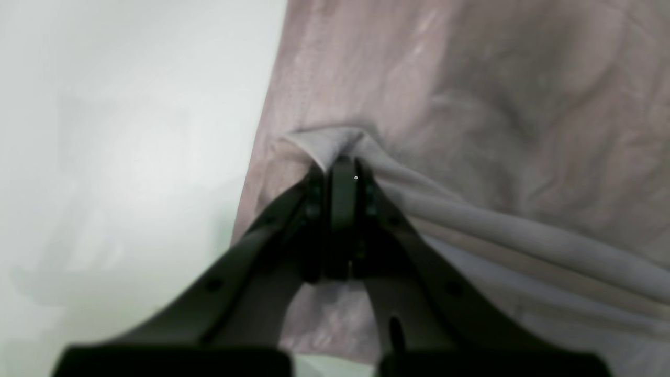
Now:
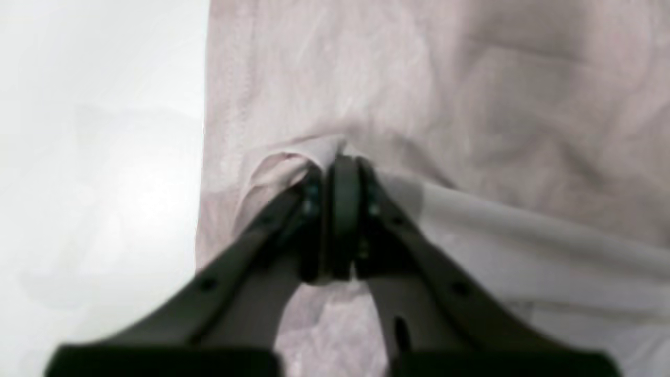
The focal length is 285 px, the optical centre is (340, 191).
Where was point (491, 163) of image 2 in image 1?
[570, 112]
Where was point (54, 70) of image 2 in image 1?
out of view
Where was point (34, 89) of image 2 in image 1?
out of view
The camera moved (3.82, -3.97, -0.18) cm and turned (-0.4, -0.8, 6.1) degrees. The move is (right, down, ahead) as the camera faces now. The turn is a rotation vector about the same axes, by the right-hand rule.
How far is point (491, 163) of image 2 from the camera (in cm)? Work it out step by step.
In image 1: (570, 112)
Lens distortion: small
With the camera's turn undone = (570, 112) rotated by (0.4, 0.8, -6.1) degrees = (567, 84)
Disparity in y = 84 − 163 = -79 px
Pixels from centre = 84 − 191 = -107 px
Depth = (focal length × move down − pixels from centre × move ahead) ÷ disparity = (285 × (-3.97) − (-107) × (-0.18)) ÷ (-79) = (-1131.45 − 19.26) ÷ (-79) = -1150.71 ÷ (-79) = 14.6 cm
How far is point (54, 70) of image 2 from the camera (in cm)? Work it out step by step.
In image 1: out of view, so can't triangulate
Depth by eye ≈ 11.8 cm
